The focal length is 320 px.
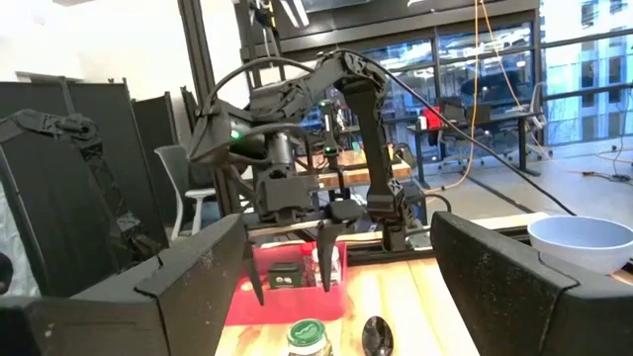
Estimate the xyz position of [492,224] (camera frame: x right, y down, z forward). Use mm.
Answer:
(440, 121, 795)

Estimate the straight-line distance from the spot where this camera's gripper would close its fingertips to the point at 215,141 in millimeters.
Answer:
274

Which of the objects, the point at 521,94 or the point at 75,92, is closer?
the point at 75,92

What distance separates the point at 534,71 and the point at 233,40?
3979 millimetres

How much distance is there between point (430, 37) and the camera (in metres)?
4.300

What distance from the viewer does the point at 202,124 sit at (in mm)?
367

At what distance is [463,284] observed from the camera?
0.095m

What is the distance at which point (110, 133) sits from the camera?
306.3 cm

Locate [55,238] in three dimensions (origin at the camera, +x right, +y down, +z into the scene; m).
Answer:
(-1.970, 0.478, 2.431)

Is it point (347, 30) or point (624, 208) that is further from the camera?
point (347, 30)

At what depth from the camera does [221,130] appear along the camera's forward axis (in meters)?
0.350

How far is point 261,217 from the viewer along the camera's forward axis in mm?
380

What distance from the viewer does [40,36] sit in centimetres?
317.0

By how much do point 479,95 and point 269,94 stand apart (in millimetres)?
4700

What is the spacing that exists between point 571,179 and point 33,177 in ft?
16.823

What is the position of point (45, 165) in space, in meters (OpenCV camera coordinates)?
(-2.057, -0.080, 2.435)

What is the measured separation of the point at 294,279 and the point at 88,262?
9.305 ft

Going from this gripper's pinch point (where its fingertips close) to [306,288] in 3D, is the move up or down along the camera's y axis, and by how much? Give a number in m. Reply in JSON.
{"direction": "down", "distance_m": 0.165}

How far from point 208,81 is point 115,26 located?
381.5 cm

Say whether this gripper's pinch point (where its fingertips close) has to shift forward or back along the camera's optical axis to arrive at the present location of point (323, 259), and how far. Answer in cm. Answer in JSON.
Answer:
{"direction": "forward", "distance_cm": 27.6}

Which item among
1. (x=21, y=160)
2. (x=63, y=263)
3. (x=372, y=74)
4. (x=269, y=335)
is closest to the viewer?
(x=269, y=335)

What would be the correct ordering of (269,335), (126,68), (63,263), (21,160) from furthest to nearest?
(126,68) → (63,263) → (21,160) → (269,335)

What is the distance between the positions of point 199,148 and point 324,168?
156.6 centimetres

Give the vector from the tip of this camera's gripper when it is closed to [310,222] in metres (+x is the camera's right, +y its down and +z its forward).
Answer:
(-0.016, 0.038, 0.287)

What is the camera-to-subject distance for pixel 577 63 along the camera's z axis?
13.971 feet

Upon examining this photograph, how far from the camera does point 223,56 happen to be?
3800 mm

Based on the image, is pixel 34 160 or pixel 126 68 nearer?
pixel 34 160
